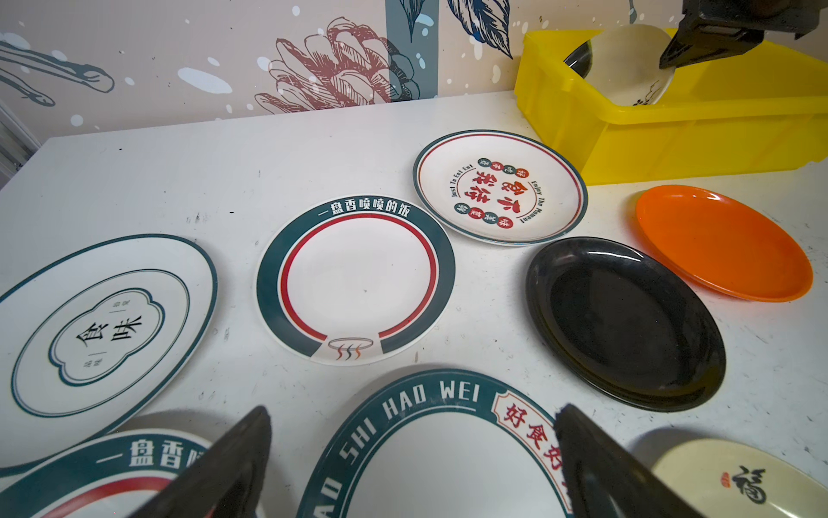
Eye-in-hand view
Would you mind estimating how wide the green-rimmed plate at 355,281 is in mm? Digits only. 175
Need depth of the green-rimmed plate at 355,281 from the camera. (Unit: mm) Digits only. 273
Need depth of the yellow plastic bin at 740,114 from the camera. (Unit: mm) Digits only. 316
